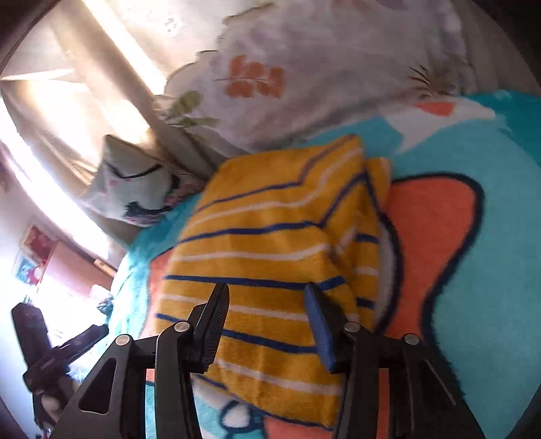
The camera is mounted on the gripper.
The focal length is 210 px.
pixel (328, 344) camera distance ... 6.9 cm
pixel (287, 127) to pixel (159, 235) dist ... 41.3 cm
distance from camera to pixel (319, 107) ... 22.4 cm
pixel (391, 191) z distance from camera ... 15.8 cm
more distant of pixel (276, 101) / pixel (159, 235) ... pixel (159, 235)
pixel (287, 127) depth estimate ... 26.4 cm
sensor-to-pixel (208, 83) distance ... 21.8 cm
